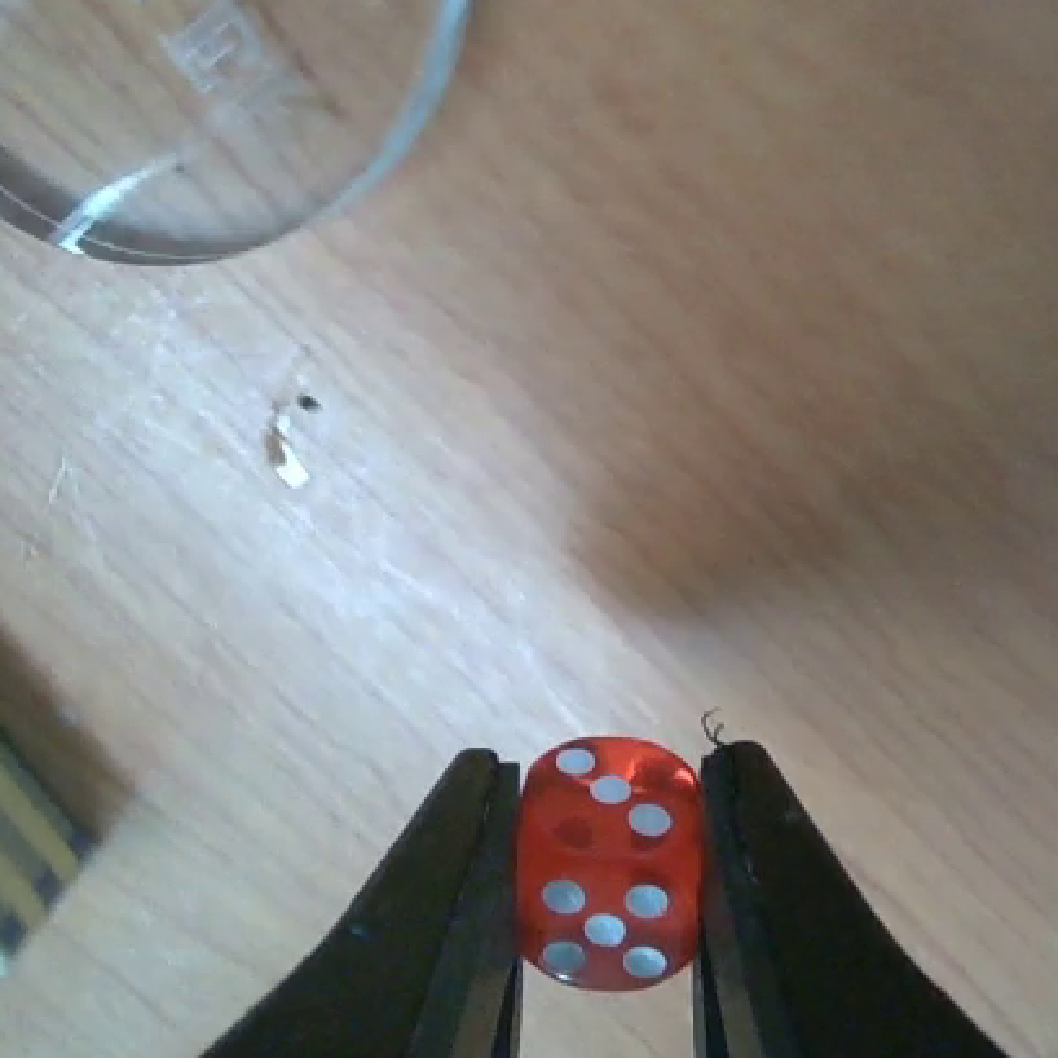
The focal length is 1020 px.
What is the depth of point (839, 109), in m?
0.096
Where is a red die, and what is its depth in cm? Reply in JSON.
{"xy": [609, 862], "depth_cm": 8.6}
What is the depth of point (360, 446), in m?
0.113
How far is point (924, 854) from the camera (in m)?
0.122
